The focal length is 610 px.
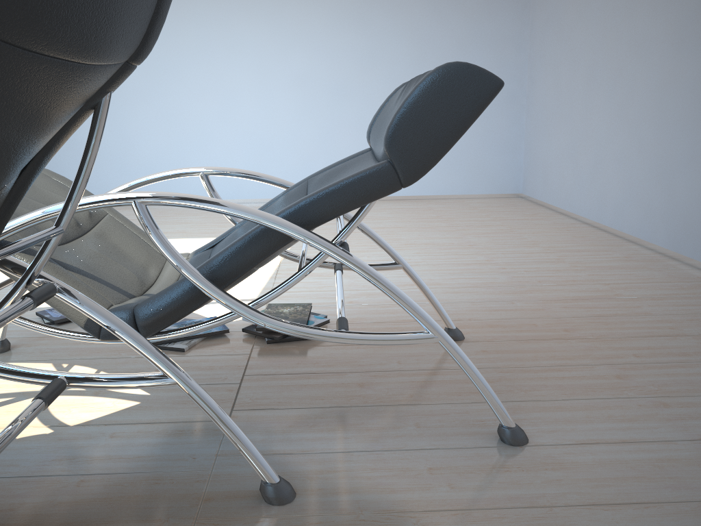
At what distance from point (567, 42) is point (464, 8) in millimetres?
1288

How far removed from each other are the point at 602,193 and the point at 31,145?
427 cm

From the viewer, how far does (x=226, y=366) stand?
2.10 m

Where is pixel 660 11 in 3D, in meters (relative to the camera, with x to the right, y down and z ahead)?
(1.86, -1.50, 3.63)

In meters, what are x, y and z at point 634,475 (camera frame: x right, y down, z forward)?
(0.67, 0.50, 1.43)

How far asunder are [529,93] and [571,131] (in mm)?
1190

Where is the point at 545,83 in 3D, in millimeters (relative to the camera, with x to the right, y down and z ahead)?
(1792, -1647, 5565)

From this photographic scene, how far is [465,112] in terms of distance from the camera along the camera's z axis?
1406mm

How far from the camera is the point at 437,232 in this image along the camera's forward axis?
4.49m

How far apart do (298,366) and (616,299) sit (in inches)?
61.9

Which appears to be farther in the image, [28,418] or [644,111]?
[644,111]

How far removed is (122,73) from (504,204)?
516cm

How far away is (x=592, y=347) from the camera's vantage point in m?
2.22

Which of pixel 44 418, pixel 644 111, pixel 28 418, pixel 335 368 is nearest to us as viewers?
pixel 28 418

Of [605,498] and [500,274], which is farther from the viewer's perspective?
[500,274]

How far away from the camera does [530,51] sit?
596 centimetres

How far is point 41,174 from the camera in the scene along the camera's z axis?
6.60 ft

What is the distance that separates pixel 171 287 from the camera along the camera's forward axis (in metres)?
1.52

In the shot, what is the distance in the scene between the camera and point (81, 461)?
1.52 m

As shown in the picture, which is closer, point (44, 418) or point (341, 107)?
point (44, 418)

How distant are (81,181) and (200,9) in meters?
5.31

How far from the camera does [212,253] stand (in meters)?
2.03

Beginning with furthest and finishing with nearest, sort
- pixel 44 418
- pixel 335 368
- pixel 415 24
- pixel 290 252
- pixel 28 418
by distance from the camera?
pixel 415 24
pixel 290 252
pixel 335 368
pixel 44 418
pixel 28 418
